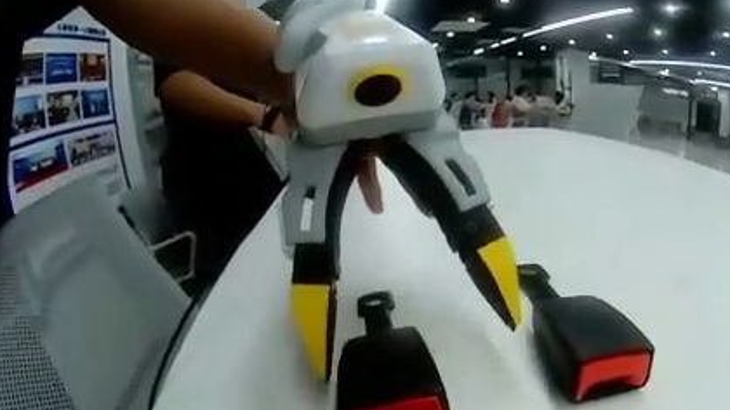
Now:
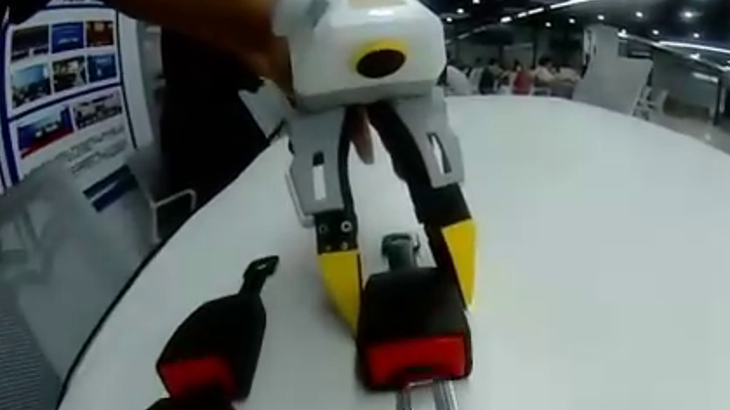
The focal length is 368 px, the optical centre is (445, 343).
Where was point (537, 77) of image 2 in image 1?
[515, 107]
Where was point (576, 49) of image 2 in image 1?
[548, 76]
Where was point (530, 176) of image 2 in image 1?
[583, 213]
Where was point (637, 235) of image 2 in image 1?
[690, 262]
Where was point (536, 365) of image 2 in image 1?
[676, 367]
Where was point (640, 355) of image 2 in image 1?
out of view
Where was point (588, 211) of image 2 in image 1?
[646, 243]
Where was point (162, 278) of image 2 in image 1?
[241, 315]
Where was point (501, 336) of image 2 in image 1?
hidden
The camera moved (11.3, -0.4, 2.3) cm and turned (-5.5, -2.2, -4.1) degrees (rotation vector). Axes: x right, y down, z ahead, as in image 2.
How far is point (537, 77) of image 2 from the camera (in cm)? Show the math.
Match in image 1: (515, 107)
Lens distortion: too large to triangulate
Depth ≈ 372.1 cm
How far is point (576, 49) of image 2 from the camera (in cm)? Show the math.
Match in image 1: (548, 76)
Lens distortion: too large to triangulate
Depth ≈ 402.9 cm
